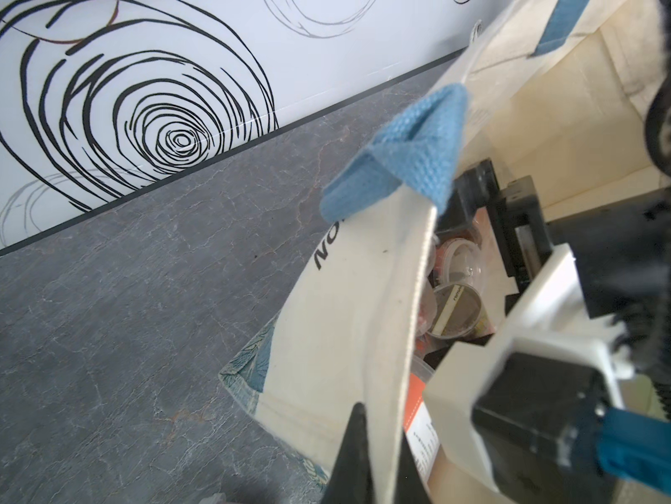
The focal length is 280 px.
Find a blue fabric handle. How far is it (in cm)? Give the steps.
Location: (409, 154)
Endpoints: (375, 134), (447, 203)
Size in the image = sqrt((447 - 375)^2 + (203 - 134)^2) = 100 px
Actual size: about 2.7 cm
Depth = focal length * actual size / size in the image = 280 * 2.7 / 100 = 7.6 cm
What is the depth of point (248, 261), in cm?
36.2
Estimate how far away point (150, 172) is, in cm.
42.3
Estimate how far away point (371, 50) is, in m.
0.486
